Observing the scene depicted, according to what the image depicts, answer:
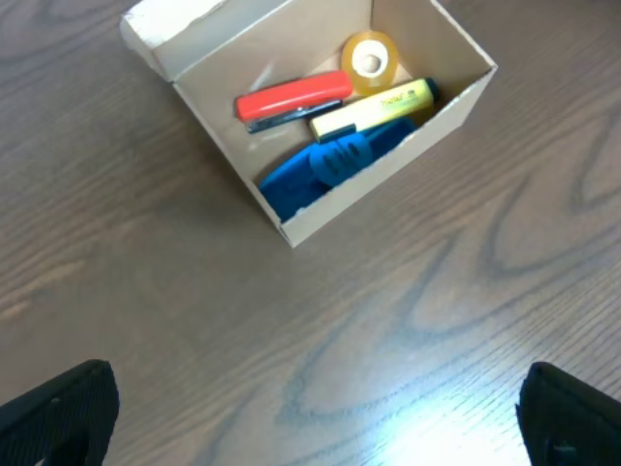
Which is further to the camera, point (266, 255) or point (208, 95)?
point (266, 255)

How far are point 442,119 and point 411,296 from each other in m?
0.146

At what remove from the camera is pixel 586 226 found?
1.222 feet

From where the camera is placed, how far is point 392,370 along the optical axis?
1.185 feet

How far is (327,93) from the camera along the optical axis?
0.379 metres

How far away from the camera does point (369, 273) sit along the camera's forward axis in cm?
37.7

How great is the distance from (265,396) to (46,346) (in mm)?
198

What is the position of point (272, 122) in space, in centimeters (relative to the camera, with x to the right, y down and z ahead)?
(-3.4, -9.9, 39.1)

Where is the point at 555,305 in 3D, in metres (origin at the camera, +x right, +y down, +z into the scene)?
(0.204, 0.061, 0.362)

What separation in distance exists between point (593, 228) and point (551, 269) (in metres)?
0.052

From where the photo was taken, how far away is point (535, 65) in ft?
1.326

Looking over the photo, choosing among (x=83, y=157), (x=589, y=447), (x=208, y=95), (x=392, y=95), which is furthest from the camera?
(x=83, y=157)

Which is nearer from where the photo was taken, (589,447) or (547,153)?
(589,447)

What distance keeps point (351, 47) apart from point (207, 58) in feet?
0.490

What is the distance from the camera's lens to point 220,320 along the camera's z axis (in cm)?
37.8

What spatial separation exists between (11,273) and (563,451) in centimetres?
45.1

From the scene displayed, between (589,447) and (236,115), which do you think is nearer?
(589,447)

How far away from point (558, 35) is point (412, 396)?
35.8 cm

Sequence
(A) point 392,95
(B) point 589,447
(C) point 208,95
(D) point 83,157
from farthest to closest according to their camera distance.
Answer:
(D) point 83,157, (A) point 392,95, (C) point 208,95, (B) point 589,447

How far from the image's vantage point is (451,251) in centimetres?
37.6

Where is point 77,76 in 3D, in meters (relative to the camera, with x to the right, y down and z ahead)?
(-0.232, -0.156, 0.434)

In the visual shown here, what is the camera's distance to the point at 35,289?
394 millimetres

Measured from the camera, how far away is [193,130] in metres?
0.414
